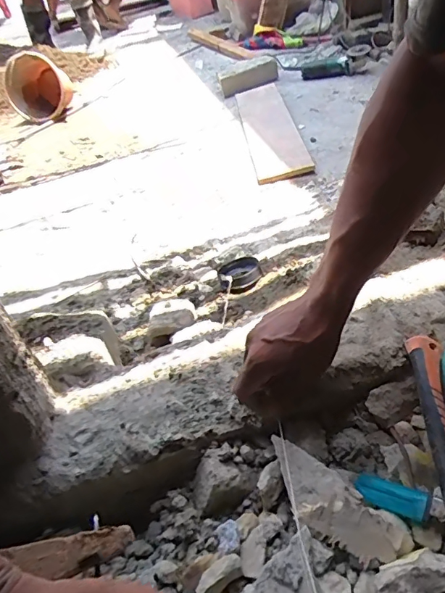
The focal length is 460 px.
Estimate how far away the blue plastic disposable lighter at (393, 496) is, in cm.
40.9
